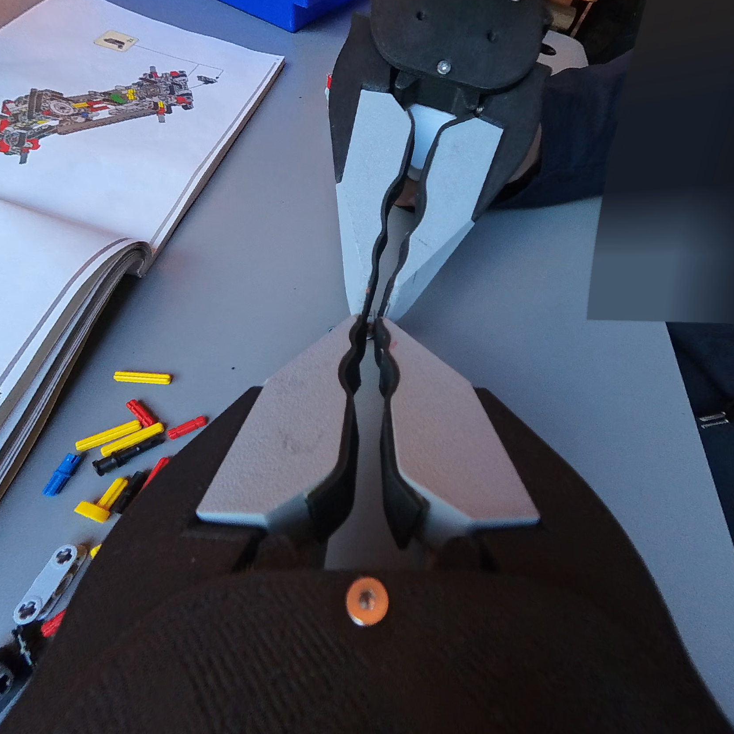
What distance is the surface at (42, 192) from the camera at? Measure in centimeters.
20.2

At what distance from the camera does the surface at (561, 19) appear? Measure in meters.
0.524

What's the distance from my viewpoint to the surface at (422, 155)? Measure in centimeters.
17.5

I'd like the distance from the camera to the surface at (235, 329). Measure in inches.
7.4

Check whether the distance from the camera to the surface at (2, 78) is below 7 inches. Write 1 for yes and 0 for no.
0

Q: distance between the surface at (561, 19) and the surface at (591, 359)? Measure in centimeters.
63.3

